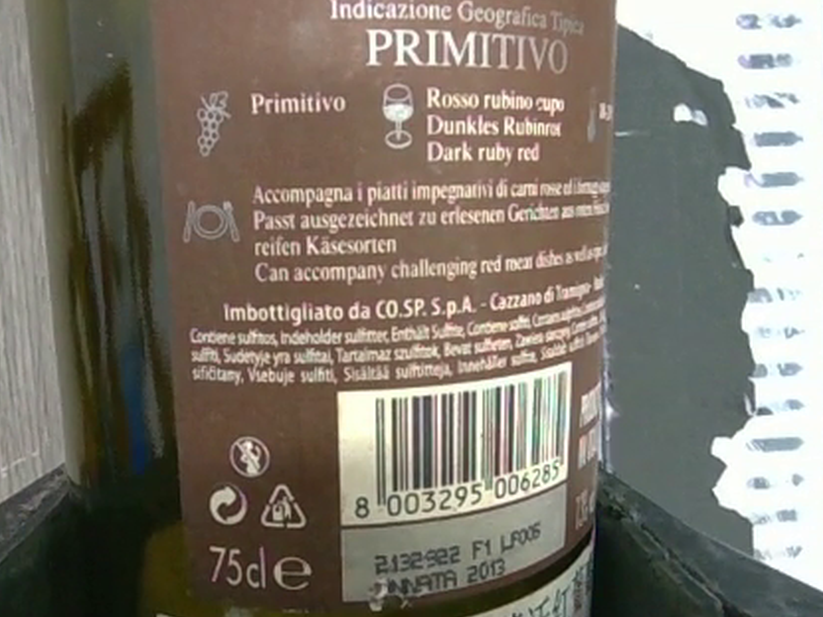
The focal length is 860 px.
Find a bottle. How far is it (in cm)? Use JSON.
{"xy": [323, 56], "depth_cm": 7.7}
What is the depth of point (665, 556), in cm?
9.6
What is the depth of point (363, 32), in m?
0.077
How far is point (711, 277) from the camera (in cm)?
24.3
